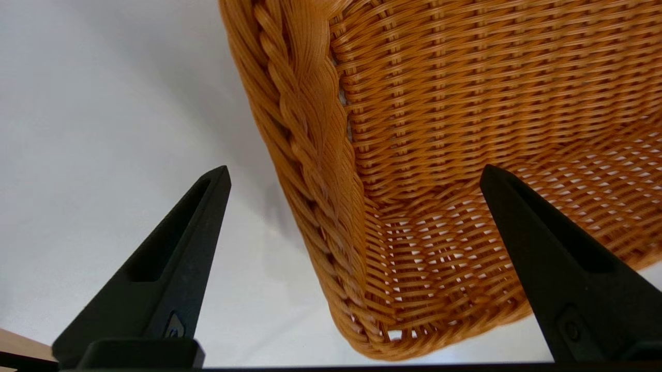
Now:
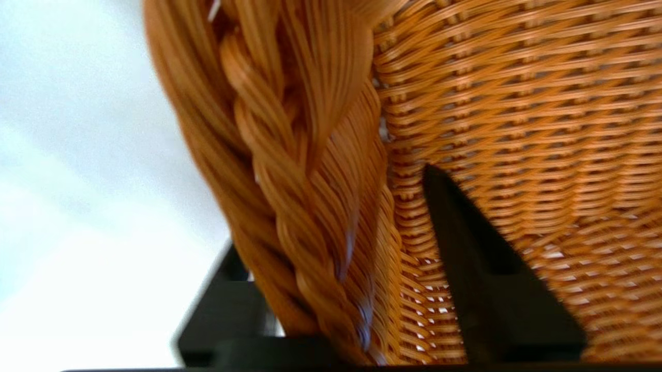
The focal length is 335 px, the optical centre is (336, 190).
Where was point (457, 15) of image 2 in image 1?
[386, 11]
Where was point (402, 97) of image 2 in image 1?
[353, 70]
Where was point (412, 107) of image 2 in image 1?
[361, 77]
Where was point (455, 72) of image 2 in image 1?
[389, 51]
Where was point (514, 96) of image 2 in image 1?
[434, 69]
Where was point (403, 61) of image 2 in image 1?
[351, 44]
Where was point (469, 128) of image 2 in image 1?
[405, 95]
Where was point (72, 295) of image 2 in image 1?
[95, 253]
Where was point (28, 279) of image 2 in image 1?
[60, 238]
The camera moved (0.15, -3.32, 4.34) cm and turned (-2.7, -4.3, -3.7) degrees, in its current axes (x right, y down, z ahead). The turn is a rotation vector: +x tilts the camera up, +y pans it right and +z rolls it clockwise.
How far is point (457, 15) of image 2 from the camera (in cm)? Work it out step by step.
Same point in image 1: (386, 11)
Lens distortion: small
Corrected for the turn = (386, 11) rotated by (2.7, 4.3, 3.7) degrees = (426, -8)
Disparity in x = 426 - 457 = -31 px
Pixels from centre = 426 - 336 = 90 px
Depth = (focal length × move right - pixels from centre × move ahead) / disparity = (335 × 0.15 - 90 × 4.34) / (-31) = (50.25 - 390.6) / (-31) = -340.35 / (-31) = 11.0 cm
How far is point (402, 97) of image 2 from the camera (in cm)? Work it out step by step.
Same point in image 1: (353, 70)
Lens distortion: small
Corrected for the turn = (353, 70) rotated by (2.7, 4.3, 3.7) degrees = (387, 53)
Disparity in y = 53 - 97 = -44 px
Pixels from centre = 53 - 190 = -137 px
Depth = (focal length × move down - pixels from centre × move ahead) / disparity = (335 × (-3.32) - (-137) × 4.34) / (-44) = (-1112.2 - (-594.58)) / (-44) = -517.62 / (-44) = 11.8 cm
